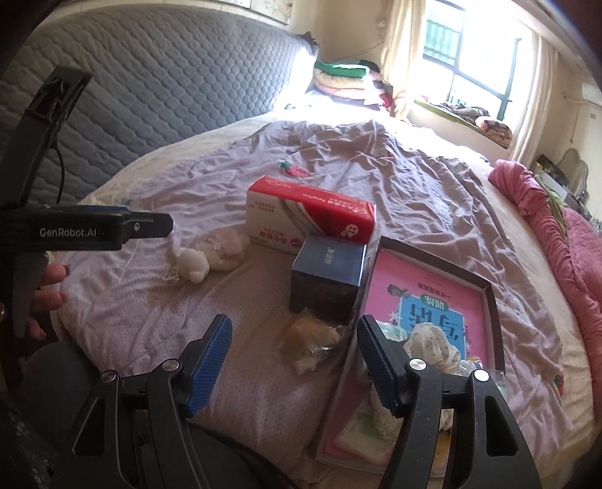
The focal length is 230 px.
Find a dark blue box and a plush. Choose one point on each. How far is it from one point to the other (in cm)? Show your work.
Dark blue box: pixel (327, 271), depth ≈ 23.9 cm
Plush: pixel (199, 259), depth ≈ 26.1 cm
Difference in the image plane ≈ 14.9 cm
Depth difference = 26.1 - 23.9 = 2.2 cm
Distance = √(difference in the image plane² + depth difference²) = √(14.9² + 2.2²) = 15.1 cm
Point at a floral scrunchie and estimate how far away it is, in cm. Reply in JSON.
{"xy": [432, 342], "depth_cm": 15.4}
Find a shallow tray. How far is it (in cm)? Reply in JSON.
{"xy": [432, 259], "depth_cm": 31.8}
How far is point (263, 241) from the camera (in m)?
0.339
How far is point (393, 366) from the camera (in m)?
0.074
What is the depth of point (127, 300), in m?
0.236
